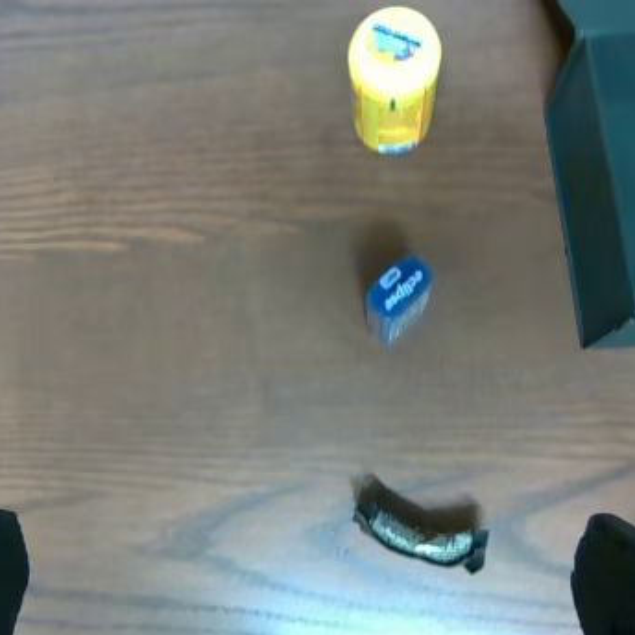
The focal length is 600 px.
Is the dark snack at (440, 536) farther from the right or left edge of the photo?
left
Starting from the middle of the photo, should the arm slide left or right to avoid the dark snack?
left
